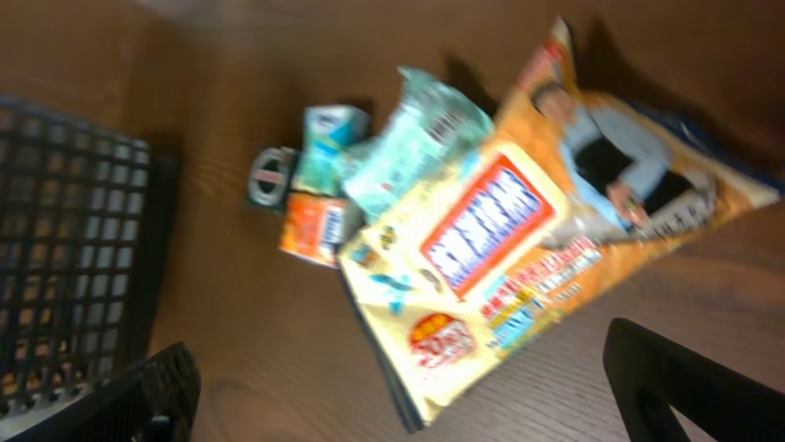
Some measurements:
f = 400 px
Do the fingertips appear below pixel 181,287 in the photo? yes
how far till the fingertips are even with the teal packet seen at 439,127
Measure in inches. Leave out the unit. 6.9
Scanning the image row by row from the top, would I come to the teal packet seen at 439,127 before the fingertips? yes
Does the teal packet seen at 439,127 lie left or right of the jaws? right
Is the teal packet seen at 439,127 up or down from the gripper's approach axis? up
